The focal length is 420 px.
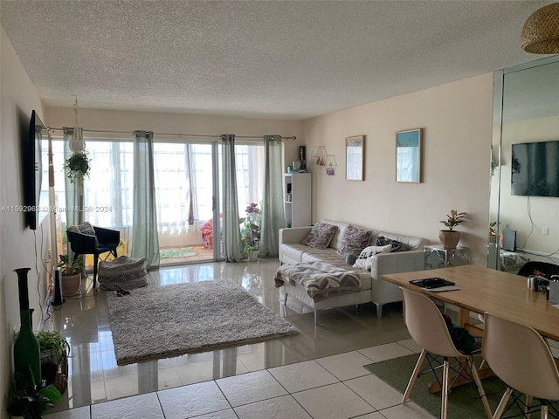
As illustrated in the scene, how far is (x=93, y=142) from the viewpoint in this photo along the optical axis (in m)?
6.48

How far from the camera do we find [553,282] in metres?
2.47

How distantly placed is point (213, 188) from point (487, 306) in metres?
5.47

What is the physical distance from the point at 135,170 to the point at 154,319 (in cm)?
290

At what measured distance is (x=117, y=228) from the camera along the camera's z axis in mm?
6715

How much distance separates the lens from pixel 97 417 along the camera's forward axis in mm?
2662

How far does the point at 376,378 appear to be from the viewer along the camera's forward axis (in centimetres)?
313

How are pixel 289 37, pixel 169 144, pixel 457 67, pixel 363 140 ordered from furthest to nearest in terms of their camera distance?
pixel 169 144, pixel 363 140, pixel 457 67, pixel 289 37

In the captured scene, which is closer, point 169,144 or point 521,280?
point 521,280

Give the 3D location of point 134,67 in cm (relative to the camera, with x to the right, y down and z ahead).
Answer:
(-134, -131, 385)

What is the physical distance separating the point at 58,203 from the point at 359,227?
14.6 feet

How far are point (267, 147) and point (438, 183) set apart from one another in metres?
3.47

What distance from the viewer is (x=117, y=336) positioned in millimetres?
3926

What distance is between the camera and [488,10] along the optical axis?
2.58 meters

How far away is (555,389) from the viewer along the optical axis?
1.90 meters

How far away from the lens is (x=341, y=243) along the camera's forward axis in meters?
5.90

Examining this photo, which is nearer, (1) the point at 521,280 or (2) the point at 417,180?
(1) the point at 521,280

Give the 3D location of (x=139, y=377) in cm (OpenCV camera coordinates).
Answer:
(-107, 129, 319)

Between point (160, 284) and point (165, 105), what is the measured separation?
2524 mm

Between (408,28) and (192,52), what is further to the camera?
(192,52)

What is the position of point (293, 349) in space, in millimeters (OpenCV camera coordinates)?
(119, 1234, 3670)

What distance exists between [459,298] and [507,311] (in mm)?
286

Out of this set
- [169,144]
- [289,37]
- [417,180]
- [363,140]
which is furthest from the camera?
[169,144]
